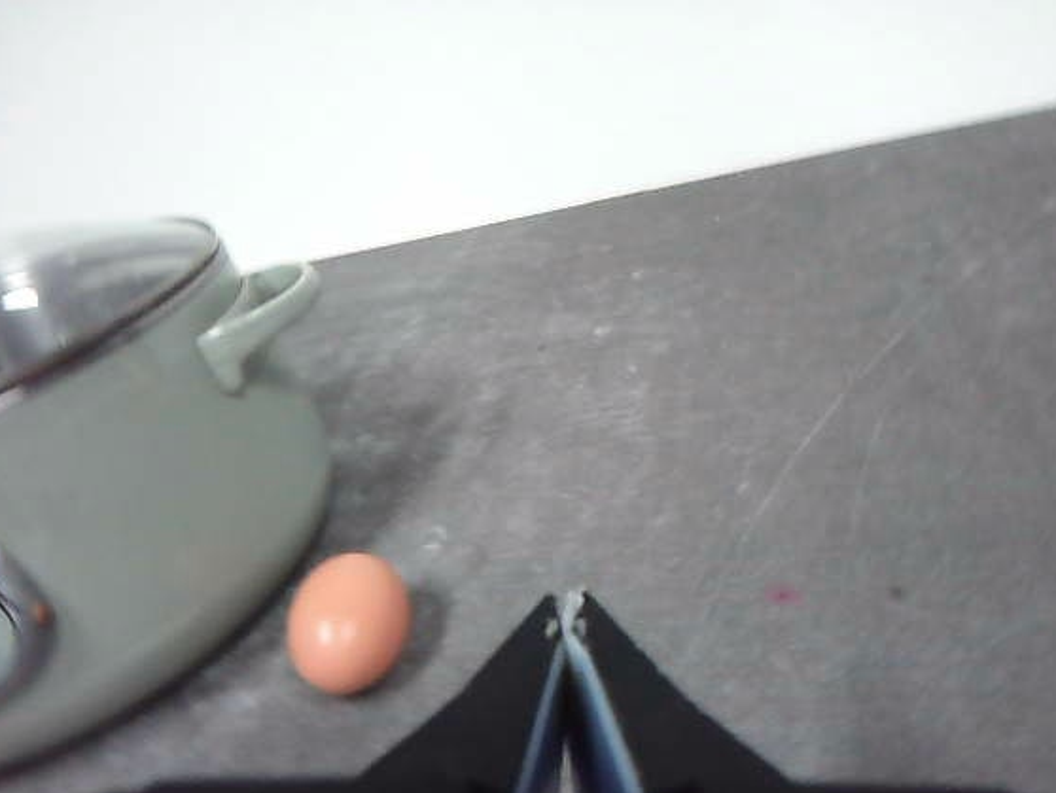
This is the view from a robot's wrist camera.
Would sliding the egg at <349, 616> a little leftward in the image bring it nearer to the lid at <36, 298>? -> yes
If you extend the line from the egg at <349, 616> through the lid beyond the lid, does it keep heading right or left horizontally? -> left
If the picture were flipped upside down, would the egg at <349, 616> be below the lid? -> no
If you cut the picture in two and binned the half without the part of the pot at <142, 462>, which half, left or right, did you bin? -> right
